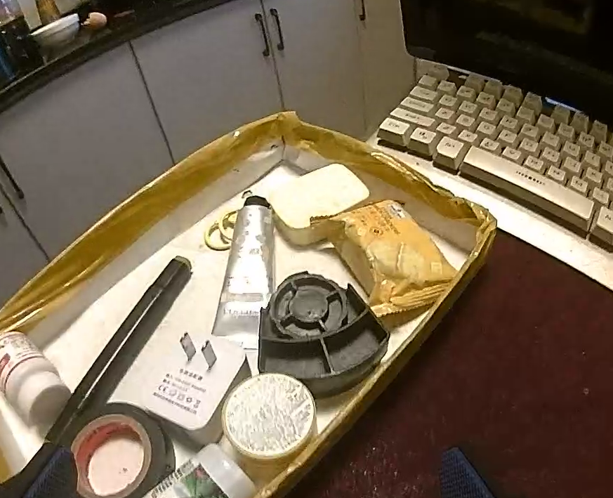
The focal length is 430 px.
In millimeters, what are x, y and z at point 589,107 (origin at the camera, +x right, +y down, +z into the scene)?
(248, -134, 307)

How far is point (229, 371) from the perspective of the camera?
0.588 ft

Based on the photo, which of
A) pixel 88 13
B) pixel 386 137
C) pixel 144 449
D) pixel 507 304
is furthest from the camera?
pixel 88 13

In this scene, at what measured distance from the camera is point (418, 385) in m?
0.197

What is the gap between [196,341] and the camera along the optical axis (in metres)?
0.193

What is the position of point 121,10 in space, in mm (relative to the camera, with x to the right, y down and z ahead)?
(-427, -618, 892)

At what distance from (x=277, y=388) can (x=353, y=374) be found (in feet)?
0.110

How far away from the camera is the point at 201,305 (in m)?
0.241

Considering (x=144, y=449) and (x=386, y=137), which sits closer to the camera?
(x=144, y=449)

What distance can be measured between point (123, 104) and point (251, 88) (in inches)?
14.20

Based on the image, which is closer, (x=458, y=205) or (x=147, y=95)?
(x=458, y=205)

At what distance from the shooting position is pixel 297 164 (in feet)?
1.053

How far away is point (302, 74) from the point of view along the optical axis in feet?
3.920

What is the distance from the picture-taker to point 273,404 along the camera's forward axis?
15.9 cm

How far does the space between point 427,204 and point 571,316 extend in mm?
109

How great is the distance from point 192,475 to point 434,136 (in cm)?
27.5

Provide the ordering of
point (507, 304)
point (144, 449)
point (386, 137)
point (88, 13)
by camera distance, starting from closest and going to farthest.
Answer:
point (144, 449), point (507, 304), point (386, 137), point (88, 13)

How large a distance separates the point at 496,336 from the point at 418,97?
0.702ft

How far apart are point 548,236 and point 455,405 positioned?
0.468ft

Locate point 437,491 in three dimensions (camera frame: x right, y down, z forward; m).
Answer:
(0.060, 0.100, 0.159)

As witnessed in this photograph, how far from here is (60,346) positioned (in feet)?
0.740

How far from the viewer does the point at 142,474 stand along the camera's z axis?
0.154 meters

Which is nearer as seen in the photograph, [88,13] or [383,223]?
[383,223]
